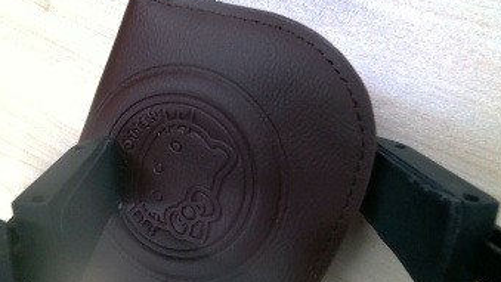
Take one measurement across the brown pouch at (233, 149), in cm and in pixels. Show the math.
Physical size: about 6.9 cm
Endpoints: (123, 149), (374, 149)
Size in the image = 374 - 123 = 251 px
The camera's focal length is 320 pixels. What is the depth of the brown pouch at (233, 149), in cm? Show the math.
Distance from the camera = focal length * physical size / size in the image = 320 * 6.9 / 251 = 8.8 cm
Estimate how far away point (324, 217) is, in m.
0.082
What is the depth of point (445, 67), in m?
0.091
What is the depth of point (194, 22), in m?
0.089
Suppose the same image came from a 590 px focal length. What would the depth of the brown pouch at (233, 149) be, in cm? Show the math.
Distance from the camera = focal length * physical size / size in the image = 590 * 6.9 / 251 = 16.2 cm
